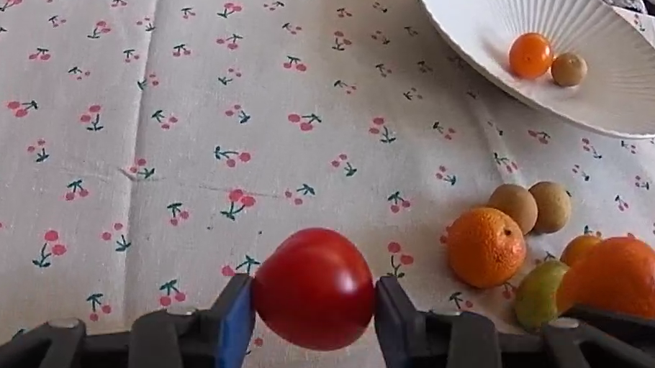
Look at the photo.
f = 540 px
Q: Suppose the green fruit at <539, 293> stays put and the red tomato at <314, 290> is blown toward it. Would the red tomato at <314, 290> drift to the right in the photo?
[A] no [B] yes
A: [B]
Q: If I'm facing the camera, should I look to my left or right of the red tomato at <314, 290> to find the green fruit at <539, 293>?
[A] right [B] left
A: [B]
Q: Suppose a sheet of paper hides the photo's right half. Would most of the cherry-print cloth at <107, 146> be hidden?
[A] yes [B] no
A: [B]
